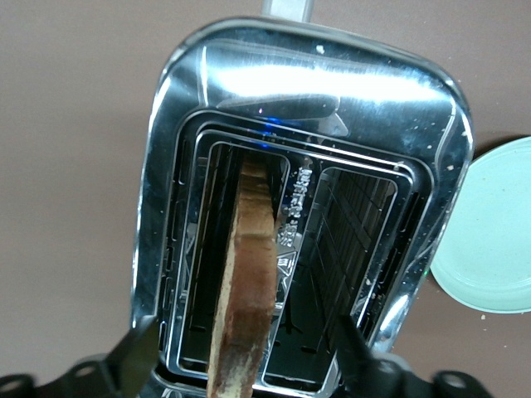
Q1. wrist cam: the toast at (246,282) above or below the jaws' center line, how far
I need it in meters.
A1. 0.034 m up.

